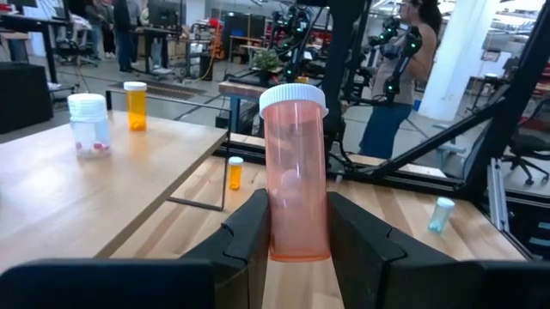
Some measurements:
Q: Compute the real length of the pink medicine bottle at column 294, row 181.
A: 65 mm.
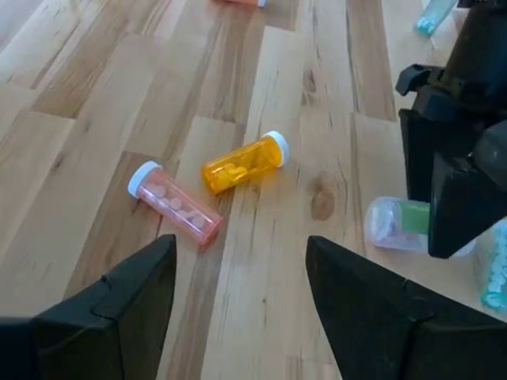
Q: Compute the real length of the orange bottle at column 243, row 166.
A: 66 mm.
